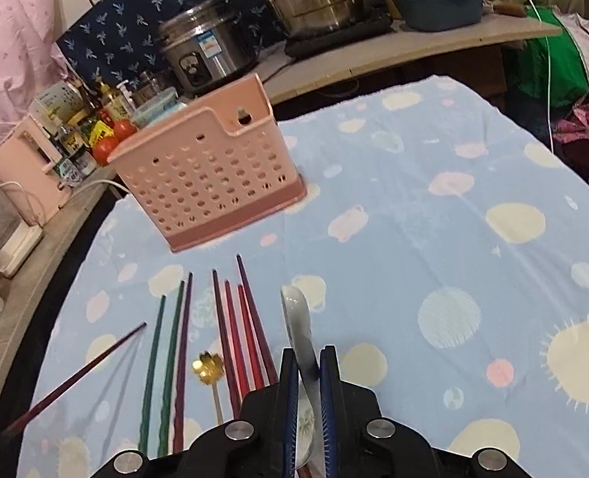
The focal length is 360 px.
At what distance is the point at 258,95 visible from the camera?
15.20 inches

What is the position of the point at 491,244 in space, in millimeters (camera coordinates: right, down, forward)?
(159, 2, 261)

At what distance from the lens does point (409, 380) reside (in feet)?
0.702

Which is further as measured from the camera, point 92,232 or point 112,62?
point 112,62

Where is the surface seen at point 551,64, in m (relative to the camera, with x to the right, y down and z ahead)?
(0.616, -0.449, 0.636)

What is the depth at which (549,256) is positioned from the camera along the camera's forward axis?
0.752ft

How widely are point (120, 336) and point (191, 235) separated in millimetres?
148

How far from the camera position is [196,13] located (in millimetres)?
836

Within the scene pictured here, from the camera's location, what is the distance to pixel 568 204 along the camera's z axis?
0.836 ft

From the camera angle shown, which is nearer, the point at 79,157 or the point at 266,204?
the point at 266,204

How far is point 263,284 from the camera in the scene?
13.09 inches

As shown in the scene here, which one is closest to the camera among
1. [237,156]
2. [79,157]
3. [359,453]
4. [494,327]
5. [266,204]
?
[359,453]

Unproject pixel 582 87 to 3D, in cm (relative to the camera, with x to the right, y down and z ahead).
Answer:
(71.0, -40.5, 62.3)

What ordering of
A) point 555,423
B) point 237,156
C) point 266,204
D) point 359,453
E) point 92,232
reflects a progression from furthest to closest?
point 92,232 > point 266,204 > point 237,156 > point 555,423 > point 359,453

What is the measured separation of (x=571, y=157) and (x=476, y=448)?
86.0cm

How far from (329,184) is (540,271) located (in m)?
0.249

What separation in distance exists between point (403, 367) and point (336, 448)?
17.4 cm

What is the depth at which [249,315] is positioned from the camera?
312 mm

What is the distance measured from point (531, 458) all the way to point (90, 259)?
0.635m

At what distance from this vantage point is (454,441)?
172 millimetres

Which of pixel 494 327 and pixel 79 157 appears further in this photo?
pixel 79 157

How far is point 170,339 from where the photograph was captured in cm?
32.5

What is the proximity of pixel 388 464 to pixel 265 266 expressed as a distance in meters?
0.291
